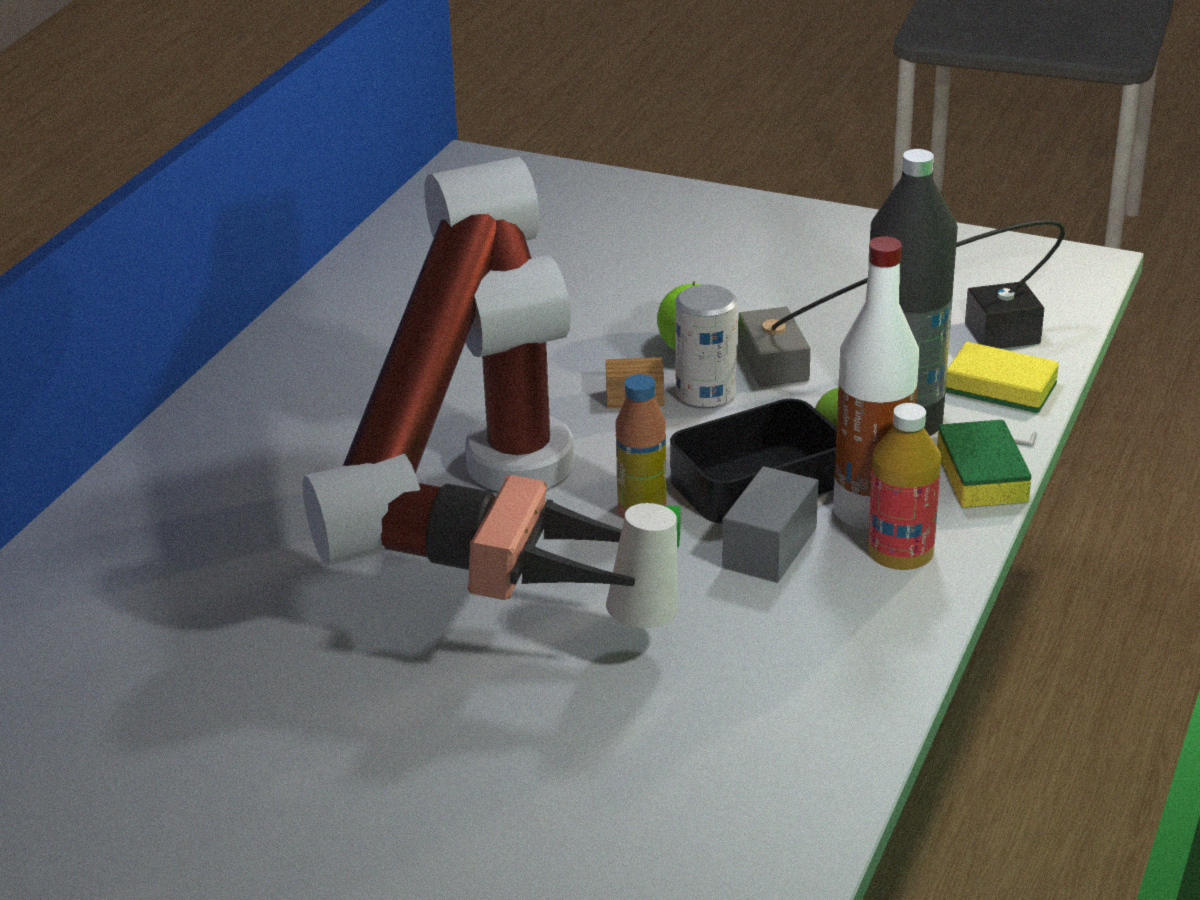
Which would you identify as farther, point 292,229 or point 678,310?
point 292,229

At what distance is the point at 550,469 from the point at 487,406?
0.091 m

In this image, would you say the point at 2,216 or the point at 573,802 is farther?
the point at 2,216

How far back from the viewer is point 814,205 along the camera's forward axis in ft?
8.981

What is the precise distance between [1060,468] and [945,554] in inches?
53.37

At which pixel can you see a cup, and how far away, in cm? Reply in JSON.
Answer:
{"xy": [647, 567], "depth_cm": 191.5}

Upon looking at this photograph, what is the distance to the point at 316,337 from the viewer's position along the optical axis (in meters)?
2.488

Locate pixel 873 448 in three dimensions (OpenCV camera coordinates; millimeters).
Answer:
(266, -1, 2088)

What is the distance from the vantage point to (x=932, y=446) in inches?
80.10

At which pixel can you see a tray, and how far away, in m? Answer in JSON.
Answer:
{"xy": [747, 447], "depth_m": 2.263}

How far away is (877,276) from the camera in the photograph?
201.2 cm

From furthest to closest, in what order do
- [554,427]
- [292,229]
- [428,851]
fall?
1. [292,229]
2. [554,427]
3. [428,851]

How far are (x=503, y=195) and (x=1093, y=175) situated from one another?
7.893 ft

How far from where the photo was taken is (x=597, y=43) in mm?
4886

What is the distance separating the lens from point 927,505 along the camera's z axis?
2049 mm

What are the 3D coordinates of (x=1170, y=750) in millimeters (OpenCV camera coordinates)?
(754, 397, 2838)

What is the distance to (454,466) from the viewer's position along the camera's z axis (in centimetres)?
225.5

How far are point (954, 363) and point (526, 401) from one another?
497mm

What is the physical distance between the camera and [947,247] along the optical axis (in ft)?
7.091
